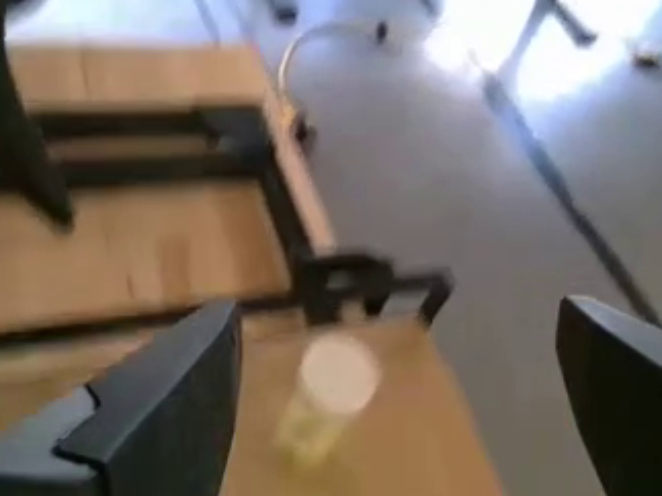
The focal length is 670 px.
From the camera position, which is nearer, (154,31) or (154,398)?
(154,398)

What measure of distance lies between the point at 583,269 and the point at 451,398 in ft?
5.734

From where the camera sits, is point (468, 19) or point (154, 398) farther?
point (468, 19)

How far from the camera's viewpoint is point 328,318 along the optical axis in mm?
316

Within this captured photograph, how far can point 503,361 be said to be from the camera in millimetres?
1629

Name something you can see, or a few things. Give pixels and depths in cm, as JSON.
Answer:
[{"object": "yellow-green bottle", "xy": [331, 398], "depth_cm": 21.7}]

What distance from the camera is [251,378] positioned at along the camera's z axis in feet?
0.936

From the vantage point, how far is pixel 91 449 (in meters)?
0.061

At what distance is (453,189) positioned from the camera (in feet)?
6.533

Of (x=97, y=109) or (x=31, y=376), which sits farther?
(x=97, y=109)

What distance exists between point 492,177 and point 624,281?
0.496 m

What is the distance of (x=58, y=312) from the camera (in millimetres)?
439

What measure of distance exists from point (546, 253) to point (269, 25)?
47.83 inches

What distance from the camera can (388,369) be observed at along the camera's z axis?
0.304m

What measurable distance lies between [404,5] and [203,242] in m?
2.374

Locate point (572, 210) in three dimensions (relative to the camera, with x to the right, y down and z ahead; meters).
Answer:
(0.764, -0.121, 2.070)

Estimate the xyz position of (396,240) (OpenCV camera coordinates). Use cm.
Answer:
(17.9, -2.1, 179.2)

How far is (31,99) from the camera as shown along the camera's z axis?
53.4 centimetres
